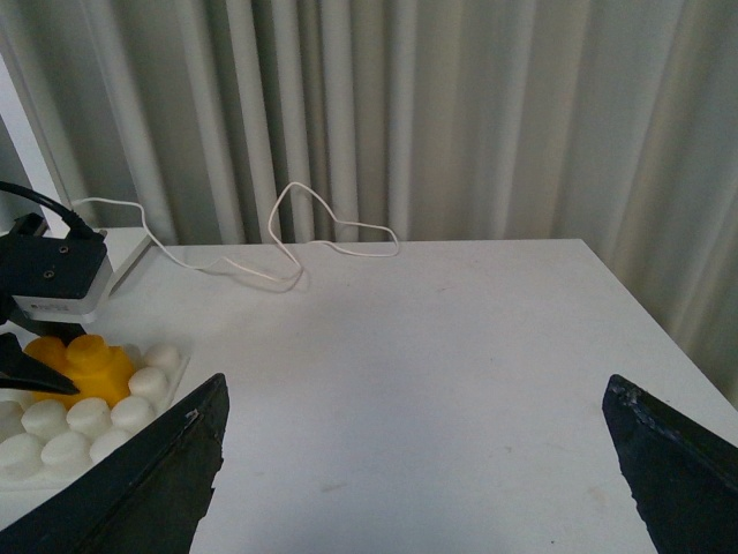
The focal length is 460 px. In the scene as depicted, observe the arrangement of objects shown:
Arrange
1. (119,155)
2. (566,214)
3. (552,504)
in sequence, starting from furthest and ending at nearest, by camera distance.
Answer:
1. (566,214)
2. (119,155)
3. (552,504)

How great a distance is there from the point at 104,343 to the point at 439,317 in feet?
0.966

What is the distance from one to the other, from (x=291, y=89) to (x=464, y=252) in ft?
0.940

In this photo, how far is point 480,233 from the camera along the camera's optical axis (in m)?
0.649

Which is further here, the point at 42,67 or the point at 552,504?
the point at 42,67

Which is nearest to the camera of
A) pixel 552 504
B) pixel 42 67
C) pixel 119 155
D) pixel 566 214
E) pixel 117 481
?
pixel 117 481

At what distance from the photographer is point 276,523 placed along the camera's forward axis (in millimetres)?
281

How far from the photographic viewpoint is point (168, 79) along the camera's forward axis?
1.828ft

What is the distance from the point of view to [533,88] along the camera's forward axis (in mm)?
556

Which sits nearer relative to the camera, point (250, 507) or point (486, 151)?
point (250, 507)

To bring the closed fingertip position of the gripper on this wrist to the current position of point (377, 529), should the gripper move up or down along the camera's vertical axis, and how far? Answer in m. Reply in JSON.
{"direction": "down", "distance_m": 0.127}

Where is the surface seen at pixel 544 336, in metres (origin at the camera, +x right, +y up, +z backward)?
(0.167, -0.051, -0.435)

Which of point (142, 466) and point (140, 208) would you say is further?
point (140, 208)

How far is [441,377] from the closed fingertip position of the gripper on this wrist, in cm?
29.9

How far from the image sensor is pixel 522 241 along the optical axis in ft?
2.002

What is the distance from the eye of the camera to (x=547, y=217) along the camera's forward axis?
0.657m

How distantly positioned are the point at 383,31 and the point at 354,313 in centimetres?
32.6

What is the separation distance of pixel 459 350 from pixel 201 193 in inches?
16.84

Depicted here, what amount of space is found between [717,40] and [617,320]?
344 mm

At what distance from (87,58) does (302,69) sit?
263 millimetres

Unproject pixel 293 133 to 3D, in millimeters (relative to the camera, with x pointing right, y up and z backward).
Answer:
(-92, 181, -557)

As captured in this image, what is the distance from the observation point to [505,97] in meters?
0.549

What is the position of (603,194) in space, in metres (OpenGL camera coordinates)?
(0.310, 0.117, -0.603)

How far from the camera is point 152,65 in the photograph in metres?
0.549

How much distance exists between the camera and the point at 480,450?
0.325m

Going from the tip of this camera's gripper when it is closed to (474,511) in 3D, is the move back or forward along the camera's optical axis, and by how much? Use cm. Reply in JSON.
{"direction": "forward", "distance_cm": 18.4}

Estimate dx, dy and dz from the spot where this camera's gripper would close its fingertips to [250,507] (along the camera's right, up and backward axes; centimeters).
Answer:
(-8.3, -12.0, -19.0)
